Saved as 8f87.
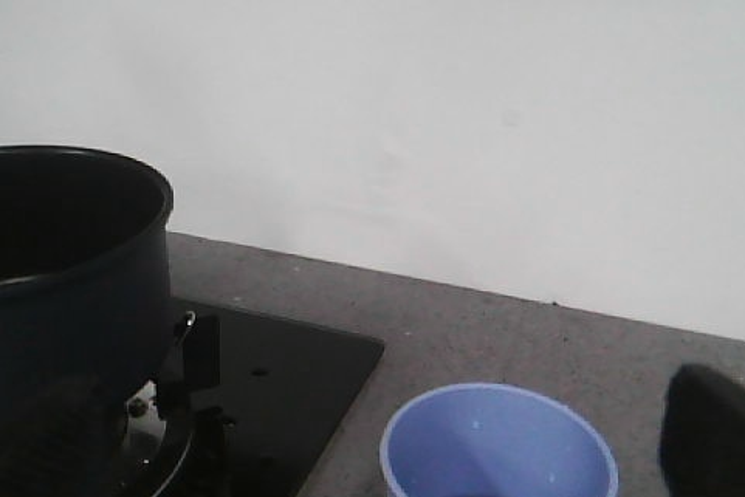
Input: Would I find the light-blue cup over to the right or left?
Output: right
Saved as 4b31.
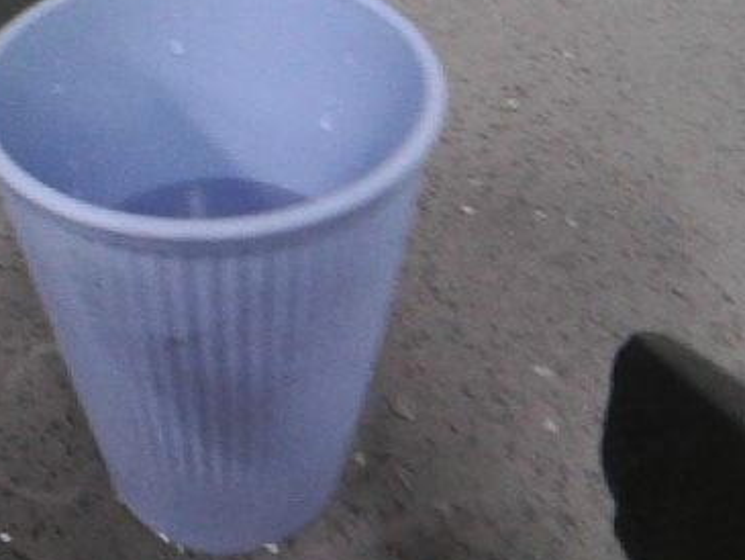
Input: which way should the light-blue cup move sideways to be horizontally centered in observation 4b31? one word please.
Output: right
